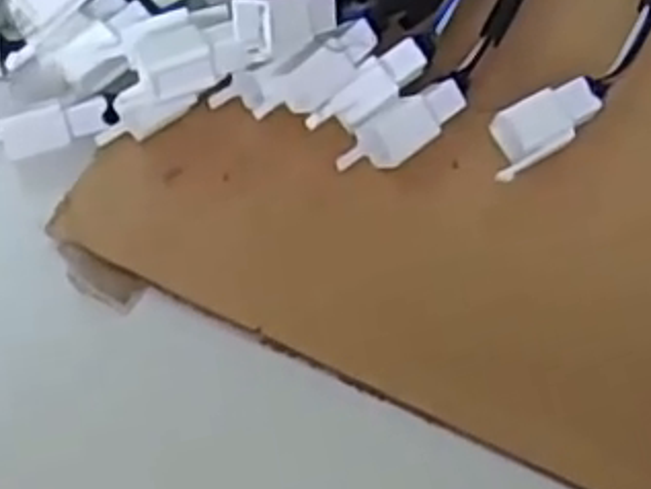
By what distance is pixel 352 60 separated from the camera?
12.60 inches

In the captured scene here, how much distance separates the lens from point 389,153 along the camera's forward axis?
0.322 metres

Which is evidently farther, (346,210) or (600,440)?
(346,210)

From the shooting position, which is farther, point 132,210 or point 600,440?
point 132,210

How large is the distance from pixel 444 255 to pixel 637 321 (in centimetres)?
5.4

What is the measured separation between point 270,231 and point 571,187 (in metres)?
0.085

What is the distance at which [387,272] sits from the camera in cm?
31.2

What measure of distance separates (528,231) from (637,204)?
3.4 cm

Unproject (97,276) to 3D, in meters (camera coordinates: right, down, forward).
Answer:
(-0.061, 0.008, 0.315)

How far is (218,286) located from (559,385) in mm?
93

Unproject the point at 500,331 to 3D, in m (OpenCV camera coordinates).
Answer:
(0.046, 0.023, 0.301)

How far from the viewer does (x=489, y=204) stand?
0.318m

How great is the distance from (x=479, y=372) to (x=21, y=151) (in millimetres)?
141

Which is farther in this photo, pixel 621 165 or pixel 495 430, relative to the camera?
pixel 621 165

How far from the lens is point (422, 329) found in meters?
0.304

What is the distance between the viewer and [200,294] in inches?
12.29

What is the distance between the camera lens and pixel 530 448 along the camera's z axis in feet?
0.956

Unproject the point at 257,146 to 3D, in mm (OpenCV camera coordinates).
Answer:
(-19, -28, 329)

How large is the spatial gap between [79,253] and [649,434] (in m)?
0.157

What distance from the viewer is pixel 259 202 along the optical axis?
32.3cm

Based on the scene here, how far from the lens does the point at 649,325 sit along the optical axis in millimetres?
304
